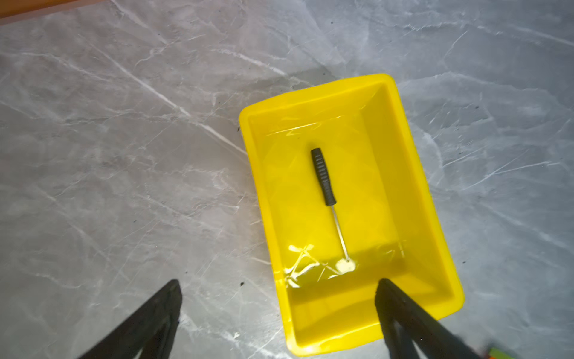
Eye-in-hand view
**What offset, measured in the gripper's frame, separates the fingertips from the bin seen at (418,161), in millimeters?**
right by 147 millimetres, then up by 5 millimetres, then forward by 133 millimetres

**What is the fingertip distance to the screwdriver, in millimeters?**
~187 millimetres

